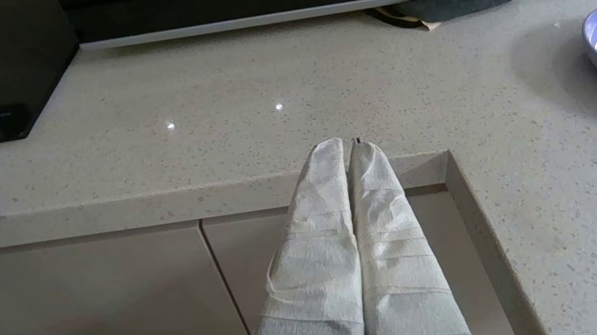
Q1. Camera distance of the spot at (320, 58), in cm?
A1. Roughly 44 centimetres from the viewpoint.

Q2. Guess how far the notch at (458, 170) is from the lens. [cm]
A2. Approximately 32 centimetres.

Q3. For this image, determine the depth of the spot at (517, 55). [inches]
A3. Somewhere near 16 inches.

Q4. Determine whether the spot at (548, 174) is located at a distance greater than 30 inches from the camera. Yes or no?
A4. no

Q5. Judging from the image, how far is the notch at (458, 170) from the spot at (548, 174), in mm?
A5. They're about 62 millimetres apart.

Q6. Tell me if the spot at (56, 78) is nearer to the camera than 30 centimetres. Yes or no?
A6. no

